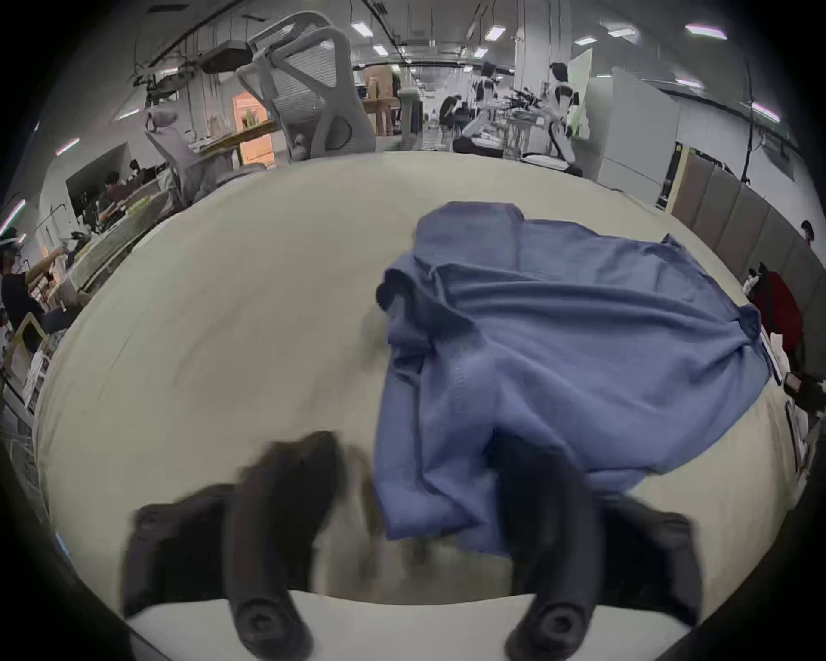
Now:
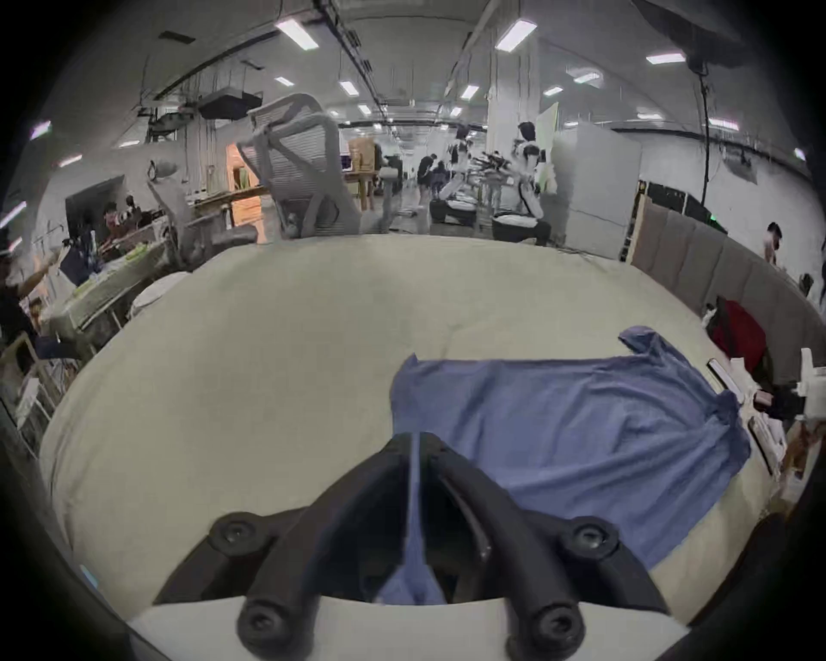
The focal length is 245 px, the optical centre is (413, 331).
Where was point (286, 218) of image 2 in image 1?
[293, 140]
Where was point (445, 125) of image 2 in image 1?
[469, 67]
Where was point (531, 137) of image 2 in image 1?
[563, 78]
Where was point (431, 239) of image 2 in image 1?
[454, 155]
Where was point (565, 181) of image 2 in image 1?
[599, 129]
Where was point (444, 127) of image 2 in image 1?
[468, 68]
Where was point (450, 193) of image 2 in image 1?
[474, 132]
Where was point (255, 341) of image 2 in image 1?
[238, 241]
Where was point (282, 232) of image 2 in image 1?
[289, 157]
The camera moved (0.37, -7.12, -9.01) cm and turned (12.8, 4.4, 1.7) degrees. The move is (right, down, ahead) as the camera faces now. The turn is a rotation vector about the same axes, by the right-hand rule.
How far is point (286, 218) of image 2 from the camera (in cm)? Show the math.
Match in image 1: (293, 140)
Lens distortion: too large to triangulate
Depth ≈ 85.0 cm
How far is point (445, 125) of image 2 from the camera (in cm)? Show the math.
Match in image 1: (469, 67)
Lens distortion: too large to triangulate
Depth ≈ 520.6 cm
